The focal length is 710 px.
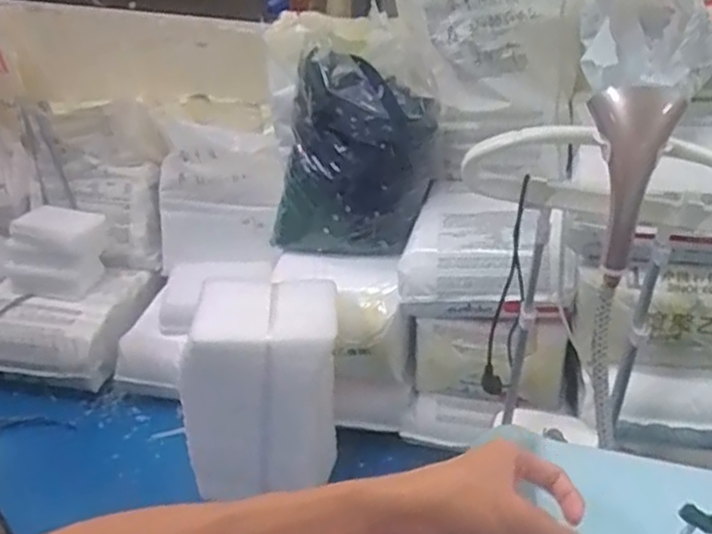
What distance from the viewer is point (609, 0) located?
134.4 cm

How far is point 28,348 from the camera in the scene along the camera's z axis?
1855 millimetres

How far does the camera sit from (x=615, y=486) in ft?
2.12

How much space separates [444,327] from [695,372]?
0.50 m

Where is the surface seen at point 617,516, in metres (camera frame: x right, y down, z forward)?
(0.232, 0.221, 0.629)

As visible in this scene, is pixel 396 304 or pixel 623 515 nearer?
pixel 623 515

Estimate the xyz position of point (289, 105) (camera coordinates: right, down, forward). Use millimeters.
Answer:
(-159, -389, 1698)

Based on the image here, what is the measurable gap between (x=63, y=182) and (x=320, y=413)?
1.11 m

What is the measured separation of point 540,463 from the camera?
1.654 feet

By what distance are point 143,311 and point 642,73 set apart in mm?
1345

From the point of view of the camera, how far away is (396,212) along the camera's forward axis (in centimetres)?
155.1

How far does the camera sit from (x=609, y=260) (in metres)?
1.04

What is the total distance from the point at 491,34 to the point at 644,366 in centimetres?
78.5

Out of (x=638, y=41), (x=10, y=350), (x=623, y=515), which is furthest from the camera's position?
(x=10, y=350)

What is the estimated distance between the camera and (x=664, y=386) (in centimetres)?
139.7

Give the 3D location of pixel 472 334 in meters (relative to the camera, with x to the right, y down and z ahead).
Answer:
(0.250, 0.145, 1.525)

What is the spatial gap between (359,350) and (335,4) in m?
1.03

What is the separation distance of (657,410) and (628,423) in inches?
2.39

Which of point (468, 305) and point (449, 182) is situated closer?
point (468, 305)

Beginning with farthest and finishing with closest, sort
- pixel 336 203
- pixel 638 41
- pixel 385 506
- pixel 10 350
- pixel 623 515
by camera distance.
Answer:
pixel 10 350
pixel 336 203
pixel 638 41
pixel 623 515
pixel 385 506

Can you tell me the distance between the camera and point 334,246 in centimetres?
160.5

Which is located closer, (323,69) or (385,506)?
(385,506)

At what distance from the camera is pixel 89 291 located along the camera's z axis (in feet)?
6.50
